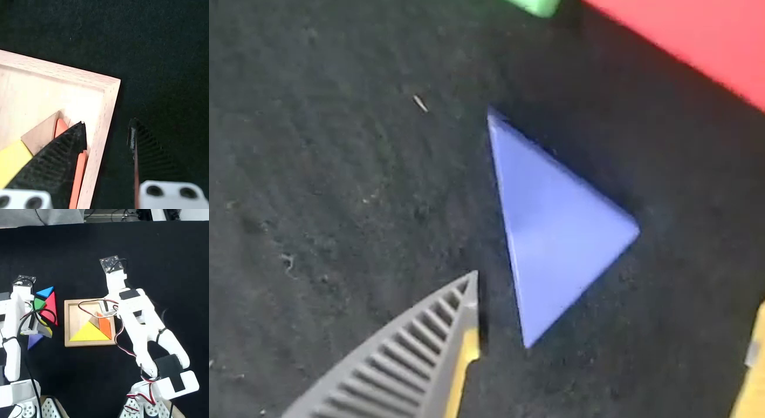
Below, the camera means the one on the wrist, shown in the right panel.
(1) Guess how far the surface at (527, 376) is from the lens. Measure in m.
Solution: 0.171 m
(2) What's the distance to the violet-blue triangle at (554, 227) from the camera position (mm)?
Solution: 134 mm
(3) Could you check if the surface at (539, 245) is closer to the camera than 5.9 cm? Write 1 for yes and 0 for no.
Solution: 0
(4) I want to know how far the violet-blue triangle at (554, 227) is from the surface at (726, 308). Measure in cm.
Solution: 6.4 cm
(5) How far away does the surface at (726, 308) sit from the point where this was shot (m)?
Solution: 0.156 m
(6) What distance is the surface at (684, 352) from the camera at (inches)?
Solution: 6.5 in
